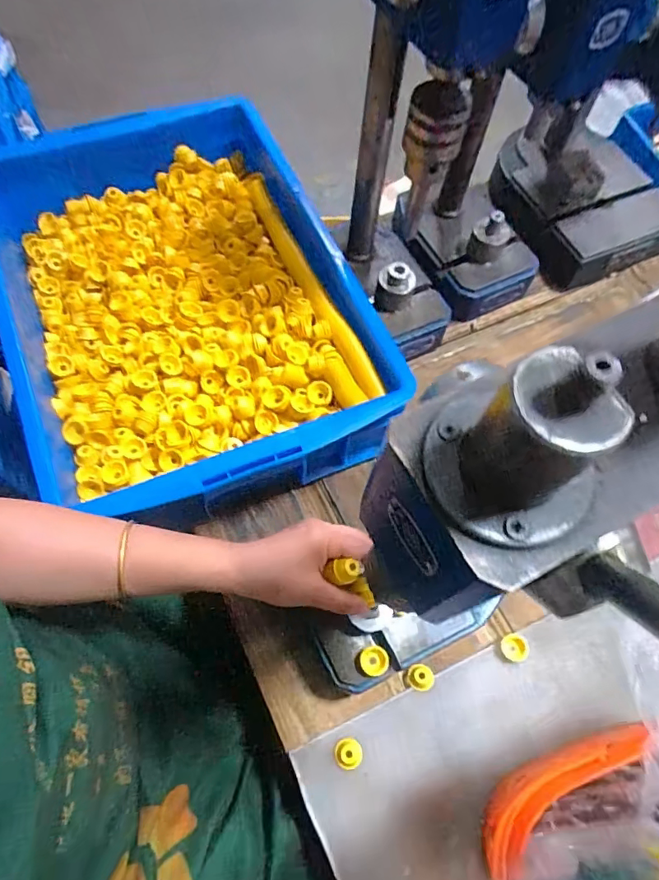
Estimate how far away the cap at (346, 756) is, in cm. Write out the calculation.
Opposite edges: (348, 737), (348, 771)
Real span ≈ 3.1 cm
Span in pixels = 771 − 737 = 34 px
Focal length ≈ 490 px
Distance from the camera = focal length × real span / span in pixels = 490 × 3.1 / 34 = 44.7 cm
